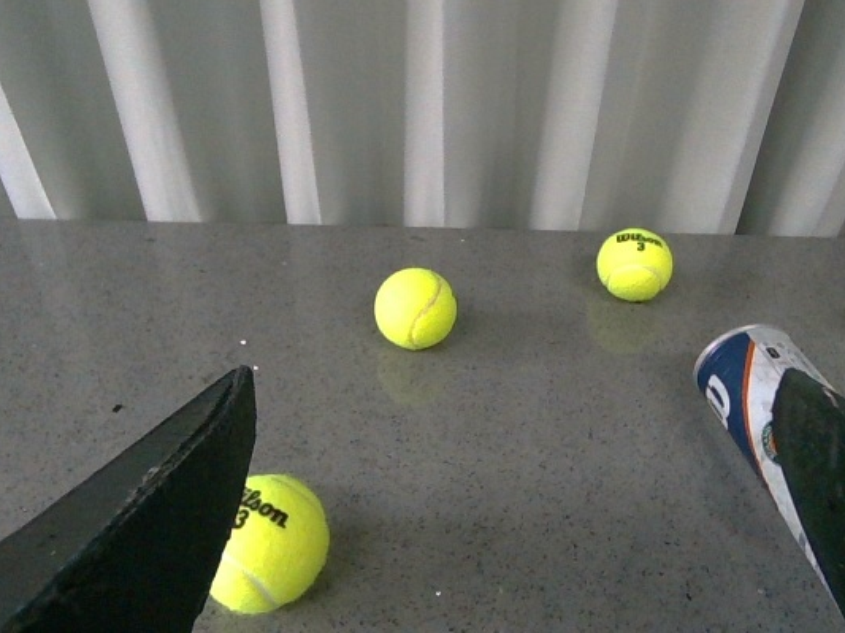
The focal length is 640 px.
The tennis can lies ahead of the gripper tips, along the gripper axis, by 21.6 centimeters.
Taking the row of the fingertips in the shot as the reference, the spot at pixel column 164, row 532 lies below it.
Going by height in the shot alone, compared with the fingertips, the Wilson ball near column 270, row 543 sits lower.
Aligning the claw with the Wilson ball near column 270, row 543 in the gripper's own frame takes 9.7 centimeters left and 20.5 centimeters down.
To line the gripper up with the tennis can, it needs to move 16.8 centimeters right.
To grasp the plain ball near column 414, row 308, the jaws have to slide left.
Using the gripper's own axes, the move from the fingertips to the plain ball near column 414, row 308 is 3.7 centimeters left, 21.1 centimeters down and 33.4 centimeters forward.
